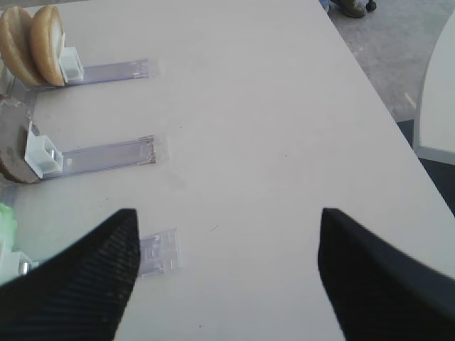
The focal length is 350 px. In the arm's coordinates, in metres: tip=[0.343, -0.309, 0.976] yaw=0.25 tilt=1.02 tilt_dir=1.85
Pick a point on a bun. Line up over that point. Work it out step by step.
Bun: at (46, 42)
Going straight down, the gripper lands at: (235, 336)
Gap right in the image ≈ -0.216 m
Gap up in the image ≈ 0.299 m
Image right, in the arm's axes = (cos(yaw), sin(yaw)) = (cos(0.25), sin(0.25)) = (0.969, 0.247)
Image up, in the arm's axes = (-sin(yaw), cos(yaw)) = (-0.247, 0.969)
Move = gap right · image right + gap up · image up = -0.216 · (0.969, 0.247) + 0.299 · (-0.247, 0.969) = (-0.283, 0.236) m
Goal = tip + move = (0.343, -0.309) + (-0.283, 0.236) = (0.060, -0.073) m
Distance to move = √((-0.283)² + 0.236²) = 0.368 m
Lined up before moving (within 0.02 m)? 0.368 ≥ 0.02, so no
